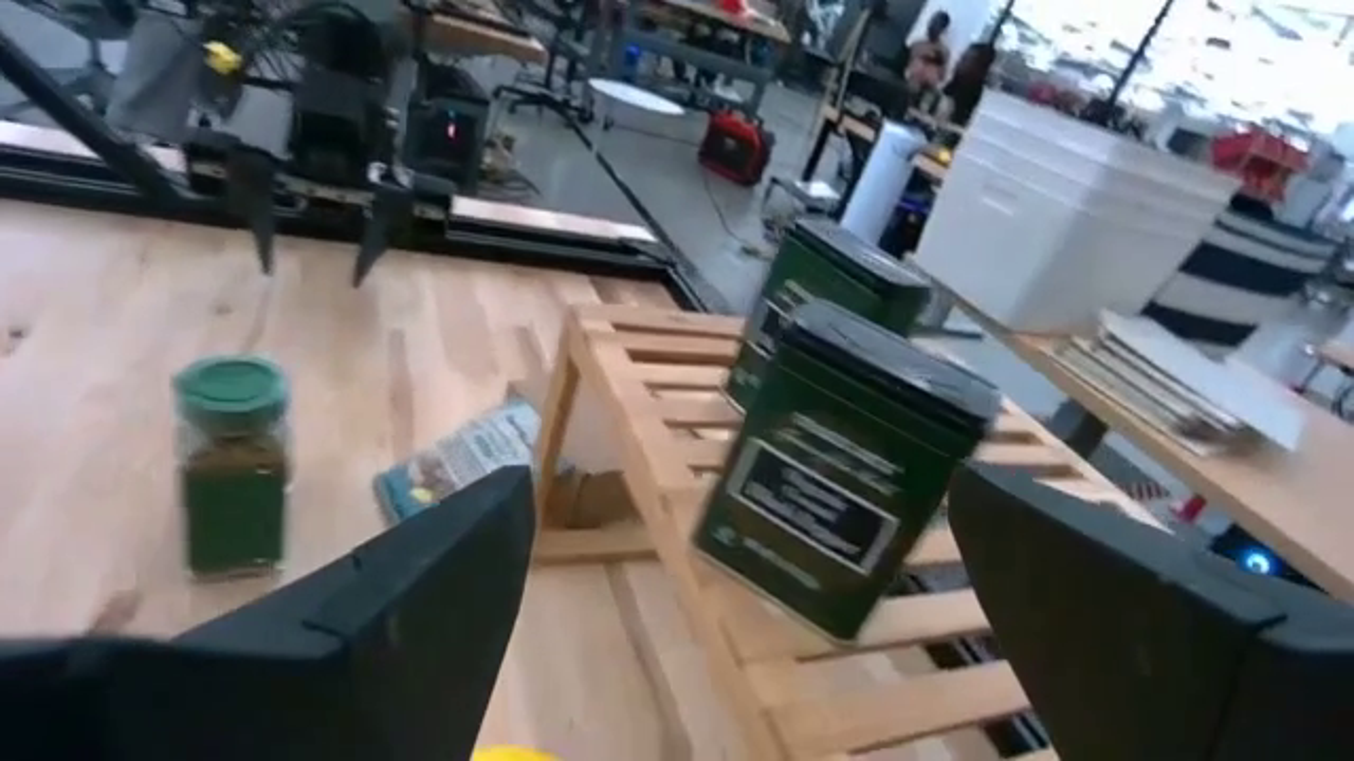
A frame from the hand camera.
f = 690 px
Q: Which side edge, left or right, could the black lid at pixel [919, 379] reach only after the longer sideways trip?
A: left
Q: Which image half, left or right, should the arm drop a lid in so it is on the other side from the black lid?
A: left
